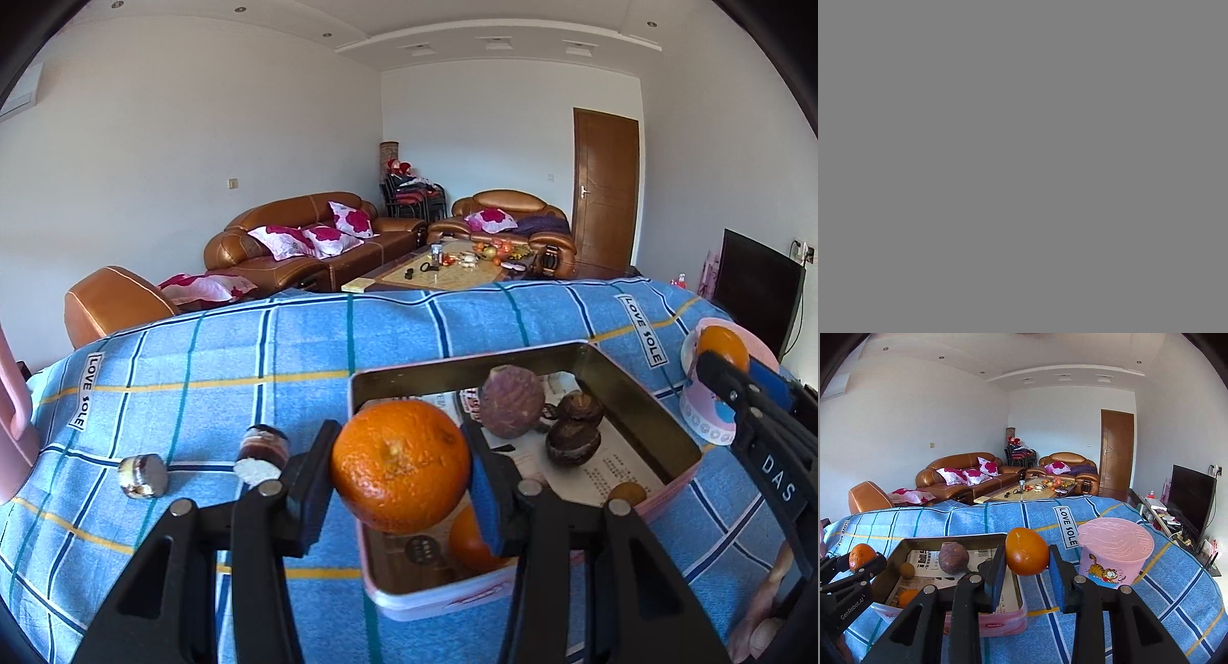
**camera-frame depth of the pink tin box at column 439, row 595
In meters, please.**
about 0.09 metres

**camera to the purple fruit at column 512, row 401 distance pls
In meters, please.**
about 0.18 metres

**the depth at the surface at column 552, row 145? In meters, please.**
about 2.97 metres

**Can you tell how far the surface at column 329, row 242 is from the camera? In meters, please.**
about 2.28 metres

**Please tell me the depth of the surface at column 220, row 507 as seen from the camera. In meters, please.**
about 0.07 metres

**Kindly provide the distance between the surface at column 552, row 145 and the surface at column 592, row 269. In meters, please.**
about 1.67 metres

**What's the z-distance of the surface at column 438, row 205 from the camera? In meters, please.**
about 3.69 metres

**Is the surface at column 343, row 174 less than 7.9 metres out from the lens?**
yes

